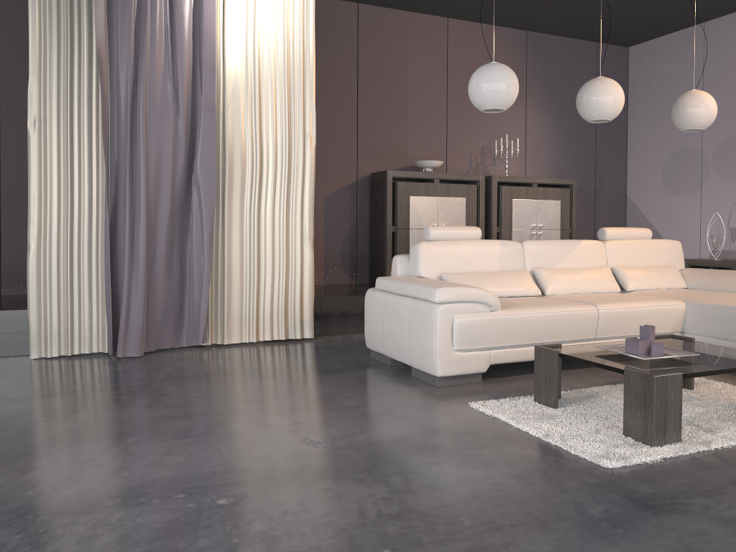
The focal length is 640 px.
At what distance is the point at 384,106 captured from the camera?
6.24 m

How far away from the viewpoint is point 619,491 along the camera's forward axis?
2.02 m

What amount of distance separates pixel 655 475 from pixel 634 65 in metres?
6.39

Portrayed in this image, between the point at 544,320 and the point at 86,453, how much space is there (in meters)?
2.39

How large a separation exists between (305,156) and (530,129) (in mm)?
3233

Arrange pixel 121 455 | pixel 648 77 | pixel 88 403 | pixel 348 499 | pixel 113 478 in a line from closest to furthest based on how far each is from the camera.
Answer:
pixel 348 499
pixel 113 478
pixel 121 455
pixel 88 403
pixel 648 77

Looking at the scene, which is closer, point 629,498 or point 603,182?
point 629,498

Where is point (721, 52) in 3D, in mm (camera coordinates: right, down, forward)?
(3569, -1944, 6432)

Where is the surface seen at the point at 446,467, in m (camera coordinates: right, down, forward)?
(0.27, 0.78, 2.22)

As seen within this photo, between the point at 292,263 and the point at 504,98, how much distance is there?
6.34 feet

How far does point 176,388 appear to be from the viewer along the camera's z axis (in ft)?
10.8

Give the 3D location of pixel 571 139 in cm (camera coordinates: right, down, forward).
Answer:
(230, -119, 720)

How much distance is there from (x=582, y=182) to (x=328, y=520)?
6.23 m

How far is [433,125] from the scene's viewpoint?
21.2 feet

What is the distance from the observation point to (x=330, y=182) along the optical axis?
19.8 ft

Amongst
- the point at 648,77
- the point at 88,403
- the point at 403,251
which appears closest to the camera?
the point at 88,403

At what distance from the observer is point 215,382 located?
343cm

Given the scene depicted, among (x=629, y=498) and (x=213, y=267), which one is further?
(x=213, y=267)

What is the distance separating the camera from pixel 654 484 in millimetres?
2082

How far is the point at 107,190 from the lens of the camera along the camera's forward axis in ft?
13.2

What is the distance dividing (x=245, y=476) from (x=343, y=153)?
4283 millimetres

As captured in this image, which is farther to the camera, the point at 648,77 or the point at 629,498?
the point at 648,77

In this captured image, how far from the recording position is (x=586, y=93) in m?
4.16
